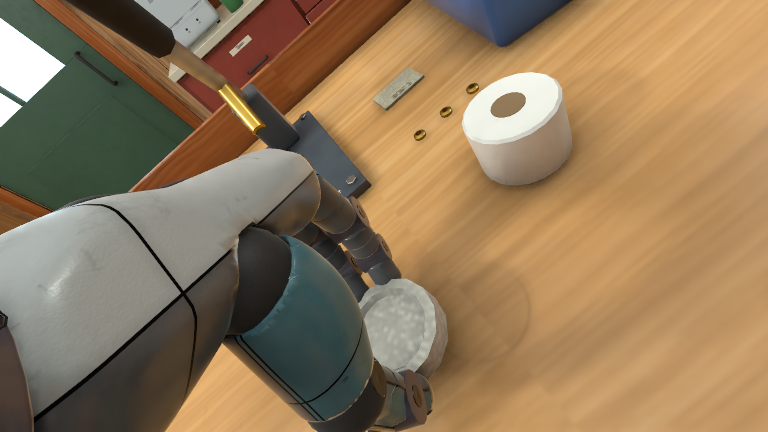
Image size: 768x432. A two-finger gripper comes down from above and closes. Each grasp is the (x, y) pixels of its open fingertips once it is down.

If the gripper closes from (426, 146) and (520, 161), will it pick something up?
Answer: No

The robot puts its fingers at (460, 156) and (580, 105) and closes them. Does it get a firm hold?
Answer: Yes

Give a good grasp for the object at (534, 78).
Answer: [[462, 158], [583, 111]]

